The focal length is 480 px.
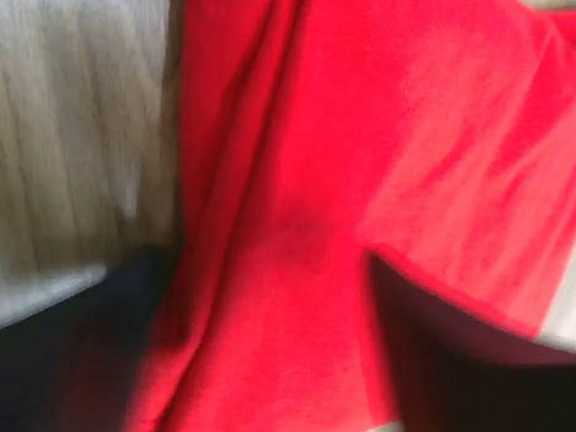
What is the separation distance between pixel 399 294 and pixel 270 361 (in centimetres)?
7.2

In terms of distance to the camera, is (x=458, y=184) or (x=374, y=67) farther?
(x=458, y=184)

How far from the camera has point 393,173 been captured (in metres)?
0.16

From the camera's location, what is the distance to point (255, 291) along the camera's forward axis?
143mm

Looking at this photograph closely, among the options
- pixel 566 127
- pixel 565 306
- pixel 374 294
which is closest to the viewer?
pixel 374 294

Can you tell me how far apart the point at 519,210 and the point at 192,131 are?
0.562 ft

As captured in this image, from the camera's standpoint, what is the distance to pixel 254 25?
11.8 centimetres

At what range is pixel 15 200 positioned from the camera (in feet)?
0.39

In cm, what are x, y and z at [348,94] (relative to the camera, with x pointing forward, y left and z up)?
(13.6, -1.7, 3.5)

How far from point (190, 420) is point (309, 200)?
0.257 ft

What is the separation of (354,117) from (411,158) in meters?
0.04

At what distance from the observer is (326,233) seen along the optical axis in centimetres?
15.0

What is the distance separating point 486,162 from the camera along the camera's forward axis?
19.6 centimetres

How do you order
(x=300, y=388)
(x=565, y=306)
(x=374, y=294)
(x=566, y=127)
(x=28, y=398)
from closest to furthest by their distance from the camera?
(x=28, y=398) < (x=374, y=294) < (x=300, y=388) < (x=566, y=127) < (x=565, y=306)

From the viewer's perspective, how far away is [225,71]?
0.12 meters

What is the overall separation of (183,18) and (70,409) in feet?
0.31

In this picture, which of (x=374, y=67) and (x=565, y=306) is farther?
(x=565, y=306)

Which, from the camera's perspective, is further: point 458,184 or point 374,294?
point 458,184

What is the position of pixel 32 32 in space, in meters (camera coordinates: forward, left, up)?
(0.105, 0.058, 0.042)

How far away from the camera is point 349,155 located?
145mm

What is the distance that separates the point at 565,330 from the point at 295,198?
41.3 centimetres

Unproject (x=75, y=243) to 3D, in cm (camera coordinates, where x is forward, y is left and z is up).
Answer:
(13.3, 6.0, -0.8)

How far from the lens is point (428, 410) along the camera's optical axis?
72 millimetres
